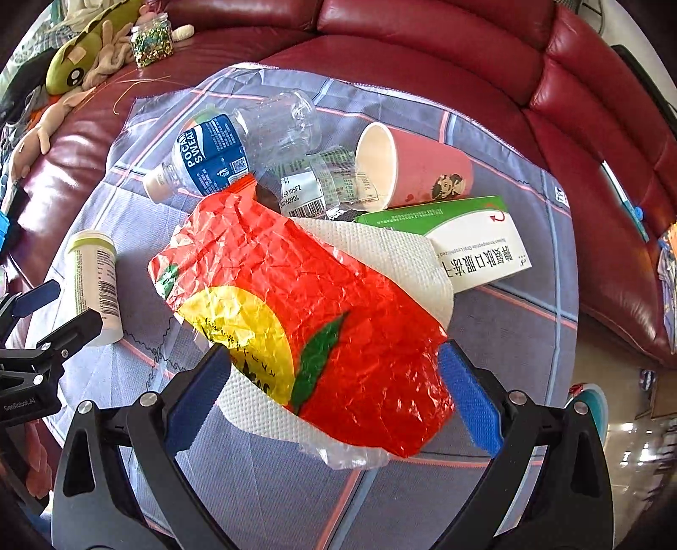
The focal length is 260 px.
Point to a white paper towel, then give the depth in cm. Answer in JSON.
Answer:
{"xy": [393, 253], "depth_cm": 15.1}

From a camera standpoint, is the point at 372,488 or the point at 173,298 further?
the point at 372,488

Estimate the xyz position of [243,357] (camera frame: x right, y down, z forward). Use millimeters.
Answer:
(-41, 39, 111)

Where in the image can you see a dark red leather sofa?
[444,38]

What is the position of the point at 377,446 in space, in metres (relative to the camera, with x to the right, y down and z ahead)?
(0.023, 0.091, 0.114)

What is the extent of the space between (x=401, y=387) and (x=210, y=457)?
0.15 meters

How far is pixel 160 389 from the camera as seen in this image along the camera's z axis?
152 mm

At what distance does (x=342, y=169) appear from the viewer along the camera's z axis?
192 mm

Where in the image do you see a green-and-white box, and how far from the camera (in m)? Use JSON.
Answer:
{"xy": [460, 236], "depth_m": 0.177}

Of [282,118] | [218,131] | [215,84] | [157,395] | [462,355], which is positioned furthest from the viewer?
[215,84]

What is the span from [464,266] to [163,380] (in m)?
0.24

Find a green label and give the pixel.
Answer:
(95, 283)

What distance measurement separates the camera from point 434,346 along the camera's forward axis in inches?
4.76

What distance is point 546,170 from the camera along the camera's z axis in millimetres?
396

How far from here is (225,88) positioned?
279mm

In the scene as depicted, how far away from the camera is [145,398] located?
6.1cm

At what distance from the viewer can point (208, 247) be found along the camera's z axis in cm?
12.4

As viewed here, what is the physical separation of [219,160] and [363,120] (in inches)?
6.93

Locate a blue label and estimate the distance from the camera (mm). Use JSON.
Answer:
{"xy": [237, 143], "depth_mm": 172}

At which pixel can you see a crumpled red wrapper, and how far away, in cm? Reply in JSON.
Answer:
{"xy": [313, 313], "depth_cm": 11.2}

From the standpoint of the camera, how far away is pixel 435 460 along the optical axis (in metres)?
0.15

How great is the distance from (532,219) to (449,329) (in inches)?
7.35

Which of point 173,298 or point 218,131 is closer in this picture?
point 173,298
